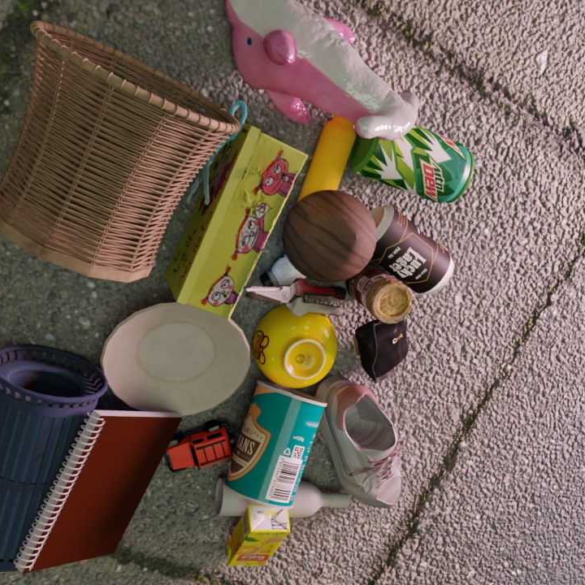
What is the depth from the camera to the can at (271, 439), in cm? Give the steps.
Edge pixels: (265, 381), (221, 514)
Physical span parallel to the image plane ≈ 18.7 cm
Span in the image = √((265 - 221)² + (514 - 381)²) = 140 px
Focal length ≈ 750 px
Depth = focal length · physical span / span in the image = 750 · 18.7 / 140 = 100.2 cm
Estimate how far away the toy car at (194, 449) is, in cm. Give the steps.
Edge pixels: (164, 456), (230, 437)
Physical span parallel to the image plane ≈ 9.4 cm
Span in the image = √((230 - 164)² + (456 - 437)²) = 69 px
Depth = focal length · physical span / span in the image = 750 · 9.4 / 69 = 102.2 cm
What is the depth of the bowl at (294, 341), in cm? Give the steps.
Edge pixels: (250, 345), (338, 345)
Physical span parallel to the image plane ≈ 11.7 cm
Span in the image = 338 - 250 = 88 px
Depth = focal length · physical span / span in the image = 750 · 11.7 / 88 = 99.7 cm
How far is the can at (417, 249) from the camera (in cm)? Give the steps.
Edge pixels: (371, 211), (451, 276)
Physical span parallel to the image plane ≈ 13.9 cm
Span in the image = √((451 - 371)² + (276 - 211)²) = 103 px
Depth = focal length · physical span / span in the image = 750 · 13.9 / 103 = 101.2 cm
